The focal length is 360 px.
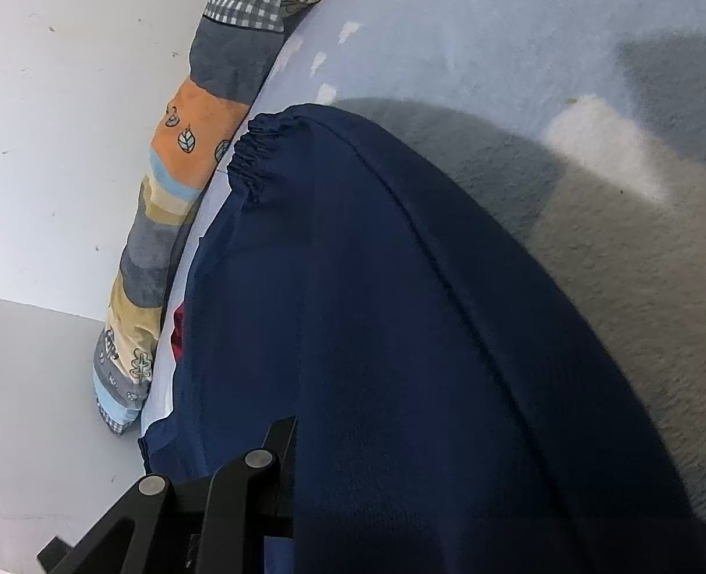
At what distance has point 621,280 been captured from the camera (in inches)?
2.58

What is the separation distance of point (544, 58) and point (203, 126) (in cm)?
51.9

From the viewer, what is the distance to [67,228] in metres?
0.930

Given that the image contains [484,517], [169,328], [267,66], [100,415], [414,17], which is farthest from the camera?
[100,415]

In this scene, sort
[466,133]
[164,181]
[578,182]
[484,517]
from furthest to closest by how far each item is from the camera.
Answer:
[164,181]
[466,133]
[578,182]
[484,517]

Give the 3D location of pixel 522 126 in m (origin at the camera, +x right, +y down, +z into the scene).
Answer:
(0.053, -0.051, 0.095)

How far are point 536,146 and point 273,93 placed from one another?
1.244 feet

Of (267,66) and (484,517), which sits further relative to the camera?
(267,66)

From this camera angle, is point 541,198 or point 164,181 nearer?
point 541,198

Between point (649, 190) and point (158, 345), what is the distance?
893 mm

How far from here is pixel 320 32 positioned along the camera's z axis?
302mm

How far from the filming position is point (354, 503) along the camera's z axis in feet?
0.215

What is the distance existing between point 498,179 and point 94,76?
1.119 metres

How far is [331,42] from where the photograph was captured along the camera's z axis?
264 millimetres

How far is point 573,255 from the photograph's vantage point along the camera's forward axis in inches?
3.03

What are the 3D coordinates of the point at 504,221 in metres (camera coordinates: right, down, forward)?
(0.044, -0.019, 0.097)

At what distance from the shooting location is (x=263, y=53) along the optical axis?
419 millimetres

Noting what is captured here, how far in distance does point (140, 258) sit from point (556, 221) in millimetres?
709

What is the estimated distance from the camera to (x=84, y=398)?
0.956 meters

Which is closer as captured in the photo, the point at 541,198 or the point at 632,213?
the point at 632,213

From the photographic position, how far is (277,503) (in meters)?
0.067

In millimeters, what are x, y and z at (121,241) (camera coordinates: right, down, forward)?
(-803, -163, 1051)

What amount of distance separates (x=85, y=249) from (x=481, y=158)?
133.9 centimetres
